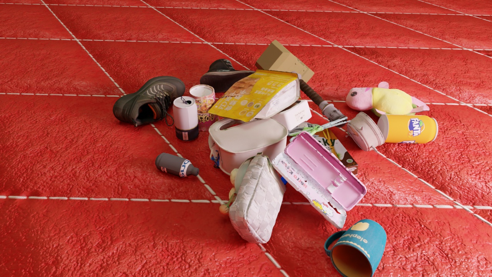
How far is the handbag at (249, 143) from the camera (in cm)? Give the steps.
Opposite edges: (208, 144), (286, 144)
Real size across the view ≈ 20.2 cm
Apparent size = 286 − 208 = 78 px
Focal length ≈ 350 px
Depth = focal length × real size / apparent size = 350 × 20.2 / 78 = 90.6 cm
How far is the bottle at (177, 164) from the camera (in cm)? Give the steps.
Opposite edges: (155, 159), (199, 172)
Real size across the view ≈ 11.1 cm
Apparent size = √((199 − 155)² + (172 − 159)²) = 46 px
Depth = focal length × real size / apparent size = 350 × 11.1 / 46 = 84.5 cm
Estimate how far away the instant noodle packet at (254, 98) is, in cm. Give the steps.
Opposite edges: (218, 116), (297, 74)
Real size across the view ≈ 24.7 cm
Apparent size = √((297 − 218)² + (116 − 74)²) = 89 px
Depth = focal length × real size / apparent size = 350 × 24.7 / 89 = 97.1 cm
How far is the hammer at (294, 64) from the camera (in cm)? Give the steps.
Opposite edges: (264, 51), (344, 116)
Real size across the view ≈ 31.0 cm
Apparent size = √((344 − 264)² + (116 − 51)²) = 103 px
Depth = focal length × real size / apparent size = 350 × 31.0 / 103 = 105.3 cm
